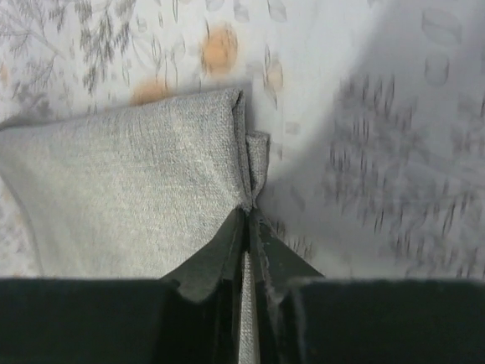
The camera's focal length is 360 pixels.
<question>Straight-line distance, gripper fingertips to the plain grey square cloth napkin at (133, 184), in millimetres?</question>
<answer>77 millimetres</answer>
